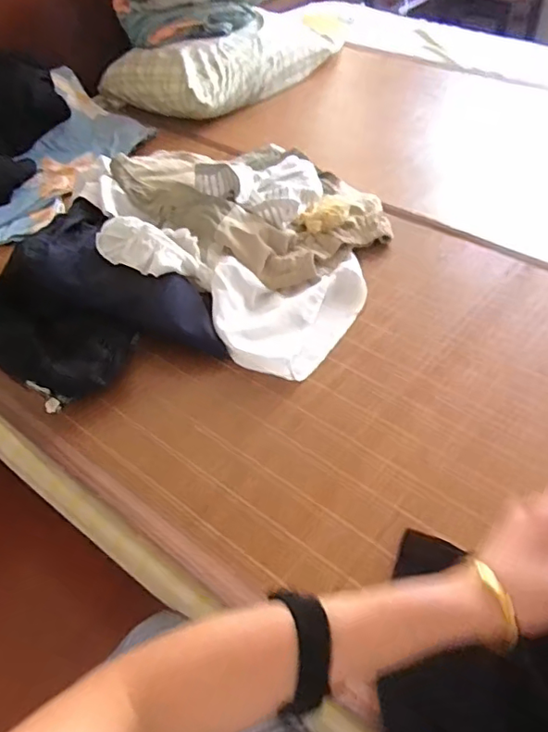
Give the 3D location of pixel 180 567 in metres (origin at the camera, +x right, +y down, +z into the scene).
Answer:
(-0.101, 0.217, 0.581)

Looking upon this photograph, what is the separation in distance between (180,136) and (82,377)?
797 mm

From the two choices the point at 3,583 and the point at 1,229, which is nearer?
the point at 1,229

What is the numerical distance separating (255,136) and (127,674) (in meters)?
1.24

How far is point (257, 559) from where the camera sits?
0.58 meters

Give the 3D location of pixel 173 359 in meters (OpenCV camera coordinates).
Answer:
(-0.143, -0.007, 0.783)

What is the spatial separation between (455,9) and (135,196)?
1879 mm

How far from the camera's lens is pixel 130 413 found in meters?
0.73

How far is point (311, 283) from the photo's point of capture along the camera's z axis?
34.47 inches

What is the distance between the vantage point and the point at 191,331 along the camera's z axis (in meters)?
0.78

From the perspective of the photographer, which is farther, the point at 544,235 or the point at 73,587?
the point at 73,587

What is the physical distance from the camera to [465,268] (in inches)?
36.08

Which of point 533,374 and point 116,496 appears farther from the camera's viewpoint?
point 533,374

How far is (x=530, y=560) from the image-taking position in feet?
1.14

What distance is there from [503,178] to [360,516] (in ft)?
2.92

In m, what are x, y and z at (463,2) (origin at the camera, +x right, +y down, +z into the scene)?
(0.707, -1.355, 2.181)

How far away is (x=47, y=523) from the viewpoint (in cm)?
126.8

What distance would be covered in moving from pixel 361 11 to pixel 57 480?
67.26 inches

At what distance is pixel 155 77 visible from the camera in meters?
1.28

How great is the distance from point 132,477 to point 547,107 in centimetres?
131.5

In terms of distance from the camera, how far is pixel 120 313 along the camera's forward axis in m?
0.80

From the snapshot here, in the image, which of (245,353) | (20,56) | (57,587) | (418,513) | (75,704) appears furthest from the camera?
(57,587)

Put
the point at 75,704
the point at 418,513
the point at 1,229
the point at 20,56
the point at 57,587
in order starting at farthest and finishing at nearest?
the point at 57,587, the point at 20,56, the point at 1,229, the point at 418,513, the point at 75,704
